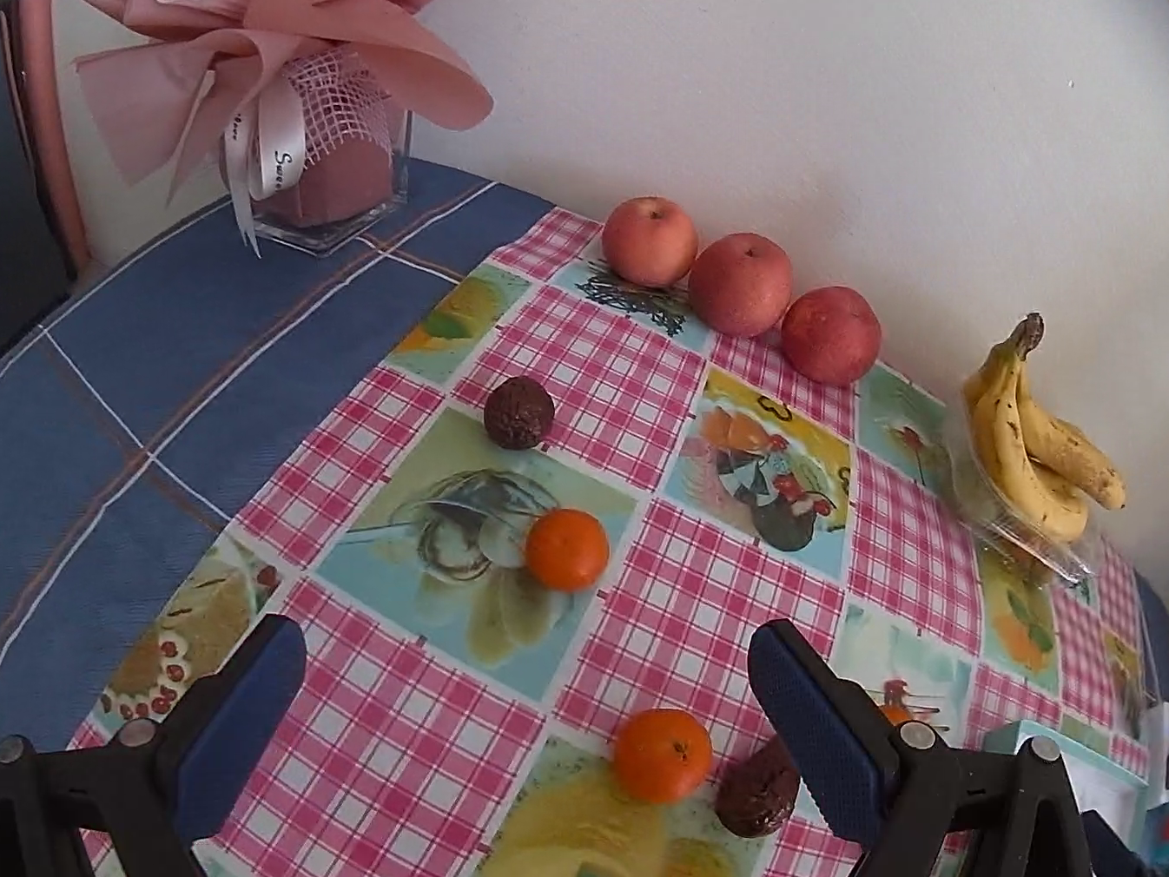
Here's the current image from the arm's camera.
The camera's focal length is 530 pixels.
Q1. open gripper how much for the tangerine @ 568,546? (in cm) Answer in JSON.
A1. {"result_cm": 3.6}

